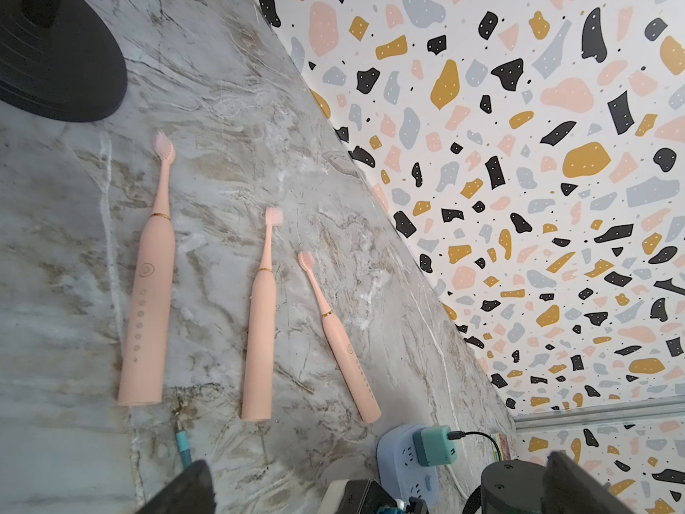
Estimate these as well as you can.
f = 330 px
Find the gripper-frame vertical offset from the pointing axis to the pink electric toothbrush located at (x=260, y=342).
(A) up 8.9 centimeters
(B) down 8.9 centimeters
B
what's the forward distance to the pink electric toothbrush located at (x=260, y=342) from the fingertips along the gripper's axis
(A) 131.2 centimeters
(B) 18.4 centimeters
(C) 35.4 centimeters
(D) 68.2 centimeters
B
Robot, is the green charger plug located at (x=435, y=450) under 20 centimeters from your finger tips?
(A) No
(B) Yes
A
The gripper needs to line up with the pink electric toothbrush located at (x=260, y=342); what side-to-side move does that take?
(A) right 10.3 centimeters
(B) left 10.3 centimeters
B
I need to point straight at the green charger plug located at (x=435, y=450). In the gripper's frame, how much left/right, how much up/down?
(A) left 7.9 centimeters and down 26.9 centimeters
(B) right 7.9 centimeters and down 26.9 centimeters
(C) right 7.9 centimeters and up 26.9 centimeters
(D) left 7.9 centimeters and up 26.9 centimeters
B
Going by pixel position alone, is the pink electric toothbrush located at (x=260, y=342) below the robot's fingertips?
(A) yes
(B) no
B
